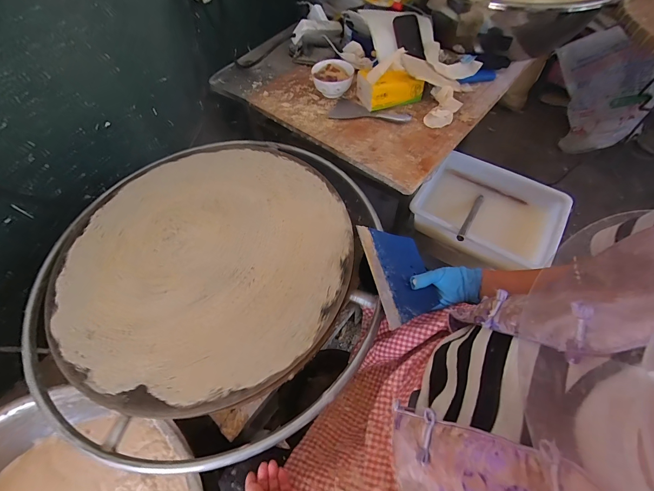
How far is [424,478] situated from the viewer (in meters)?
0.256

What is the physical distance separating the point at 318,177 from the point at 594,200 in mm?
1307

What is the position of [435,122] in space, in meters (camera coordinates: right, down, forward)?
(0.280, -0.316, 0.782)

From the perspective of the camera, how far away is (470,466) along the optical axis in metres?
0.209

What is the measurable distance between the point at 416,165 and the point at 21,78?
36.63 inches

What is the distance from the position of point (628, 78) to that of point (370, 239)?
1.315 m

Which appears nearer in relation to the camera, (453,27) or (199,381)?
(199,381)

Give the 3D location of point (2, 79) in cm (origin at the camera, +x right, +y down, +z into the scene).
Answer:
(-71.5, -36.6, 66.8)

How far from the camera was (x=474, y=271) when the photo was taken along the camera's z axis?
0.542 metres

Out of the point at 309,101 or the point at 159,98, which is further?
the point at 159,98

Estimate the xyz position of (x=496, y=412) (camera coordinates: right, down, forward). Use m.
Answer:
(0.143, 0.140, 0.256)

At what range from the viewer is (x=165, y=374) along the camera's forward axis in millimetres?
480

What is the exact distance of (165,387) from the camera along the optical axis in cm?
47.0

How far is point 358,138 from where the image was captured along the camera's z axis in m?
0.776

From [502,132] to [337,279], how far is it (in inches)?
56.12

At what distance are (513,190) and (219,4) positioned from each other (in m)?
1.120

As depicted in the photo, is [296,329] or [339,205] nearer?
[296,329]

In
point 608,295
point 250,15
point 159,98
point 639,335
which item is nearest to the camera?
point 639,335

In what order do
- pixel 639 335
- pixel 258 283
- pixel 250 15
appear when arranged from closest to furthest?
pixel 639 335, pixel 258 283, pixel 250 15

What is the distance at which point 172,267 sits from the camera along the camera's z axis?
585mm

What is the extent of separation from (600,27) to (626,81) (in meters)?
0.221

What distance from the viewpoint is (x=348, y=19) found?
0.987 m

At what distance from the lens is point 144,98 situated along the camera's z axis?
3.121ft
